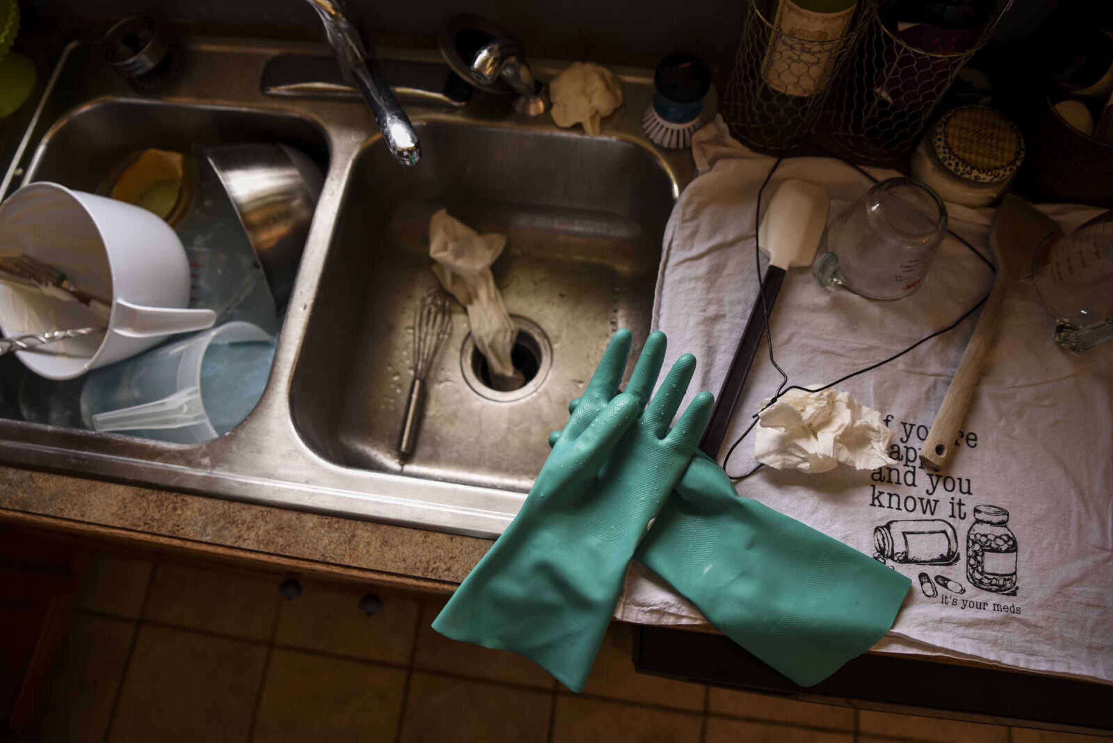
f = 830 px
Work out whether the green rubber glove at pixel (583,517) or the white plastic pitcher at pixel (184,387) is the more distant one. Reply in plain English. The white plastic pitcher is further away.
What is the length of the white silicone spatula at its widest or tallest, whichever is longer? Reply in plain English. It's 10.9 inches long.
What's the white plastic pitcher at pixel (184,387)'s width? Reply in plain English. About 4.2 inches, judging by the image.
